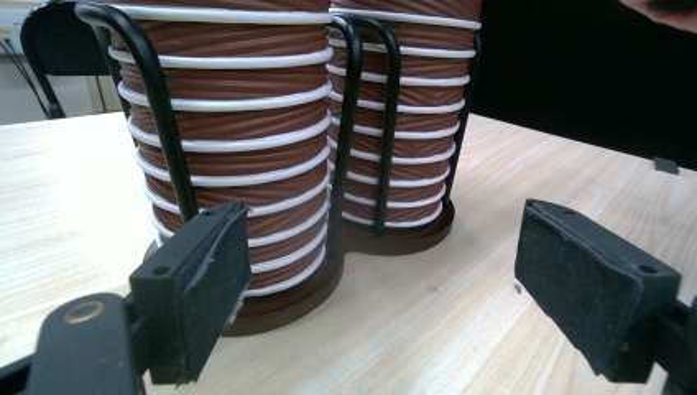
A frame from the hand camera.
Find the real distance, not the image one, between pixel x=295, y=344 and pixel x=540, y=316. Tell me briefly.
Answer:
Around 126 mm.
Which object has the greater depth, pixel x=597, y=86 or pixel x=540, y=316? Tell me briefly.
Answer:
That's pixel x=597, y=86.
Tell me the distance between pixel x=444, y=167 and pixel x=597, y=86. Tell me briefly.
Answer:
About 512 mm apart.
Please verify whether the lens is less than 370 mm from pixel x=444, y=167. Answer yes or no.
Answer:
Yes
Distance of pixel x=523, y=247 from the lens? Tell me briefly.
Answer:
Depth: 94 mm.
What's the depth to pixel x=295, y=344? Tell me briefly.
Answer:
Maybe 160 mm.
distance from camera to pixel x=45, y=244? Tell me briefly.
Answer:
Depth: 210 mm.
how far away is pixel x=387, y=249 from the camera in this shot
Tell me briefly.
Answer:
Roughly 220 mm.
